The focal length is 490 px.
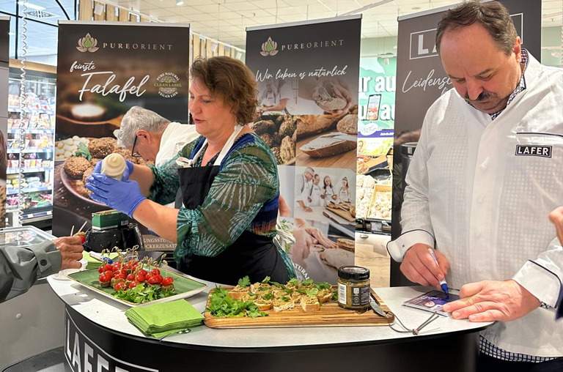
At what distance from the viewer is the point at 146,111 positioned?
4.34 m

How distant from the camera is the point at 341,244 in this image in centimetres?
439

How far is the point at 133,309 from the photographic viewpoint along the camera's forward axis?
1700mm

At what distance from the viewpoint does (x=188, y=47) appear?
4.45 meters

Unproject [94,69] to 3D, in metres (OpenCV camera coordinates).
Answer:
(-1.64, -1.02, 4.27)

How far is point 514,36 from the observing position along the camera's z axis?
1771 mm

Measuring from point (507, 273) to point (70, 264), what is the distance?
1.83 metres

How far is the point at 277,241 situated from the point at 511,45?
163 centimetres

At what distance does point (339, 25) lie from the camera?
423cm

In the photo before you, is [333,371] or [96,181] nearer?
[333,371]

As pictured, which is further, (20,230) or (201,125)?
(20,230)

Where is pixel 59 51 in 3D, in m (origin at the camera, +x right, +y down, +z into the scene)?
(-1.91, -1.16, 4.20)

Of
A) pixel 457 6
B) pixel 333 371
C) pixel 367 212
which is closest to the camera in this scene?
pixel 333 371

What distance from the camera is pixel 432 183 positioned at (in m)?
2.03

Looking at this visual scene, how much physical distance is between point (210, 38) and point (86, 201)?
800cm

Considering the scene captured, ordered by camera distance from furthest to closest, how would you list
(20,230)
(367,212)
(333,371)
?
(367,212), (20,230), (333,371)

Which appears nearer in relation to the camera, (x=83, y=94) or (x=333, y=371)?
(x=333, y=371)

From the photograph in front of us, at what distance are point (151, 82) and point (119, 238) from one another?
7.47 feet

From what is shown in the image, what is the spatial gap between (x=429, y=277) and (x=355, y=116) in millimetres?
2486

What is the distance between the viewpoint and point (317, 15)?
32.8 feet

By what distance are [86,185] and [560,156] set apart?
2004 millimetres

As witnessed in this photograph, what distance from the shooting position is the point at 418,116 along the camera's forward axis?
380cm

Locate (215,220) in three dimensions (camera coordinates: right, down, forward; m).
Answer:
(-0.31, 0.16, 2.24)
